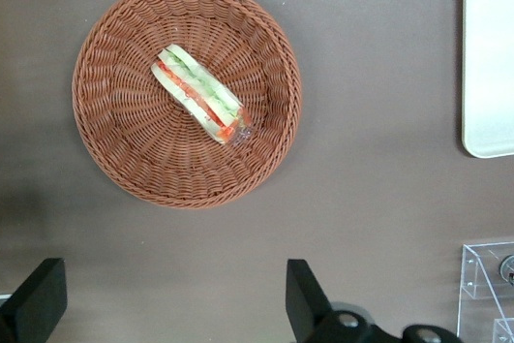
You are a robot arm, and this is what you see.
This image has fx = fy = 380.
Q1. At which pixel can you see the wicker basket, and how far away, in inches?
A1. (x=127, y=168), 20.6 inches

